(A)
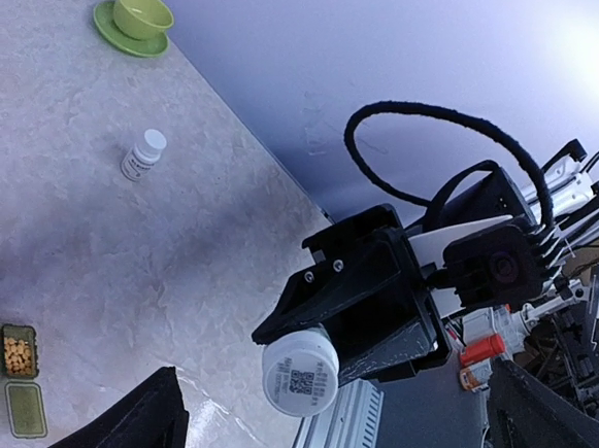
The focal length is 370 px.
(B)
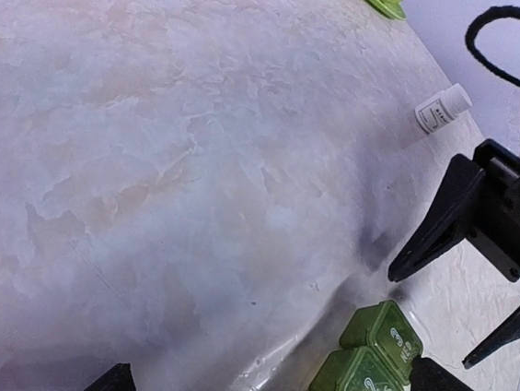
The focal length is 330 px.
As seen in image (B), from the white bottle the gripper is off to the left.
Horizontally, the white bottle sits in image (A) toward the left.
